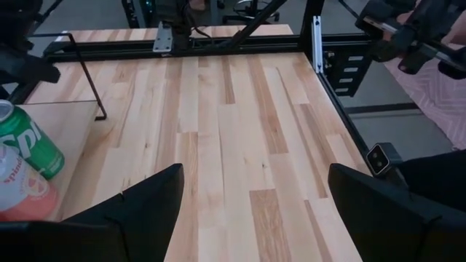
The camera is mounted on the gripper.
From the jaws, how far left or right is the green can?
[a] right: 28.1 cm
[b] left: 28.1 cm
b
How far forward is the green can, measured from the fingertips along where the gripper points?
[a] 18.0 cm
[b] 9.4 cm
a
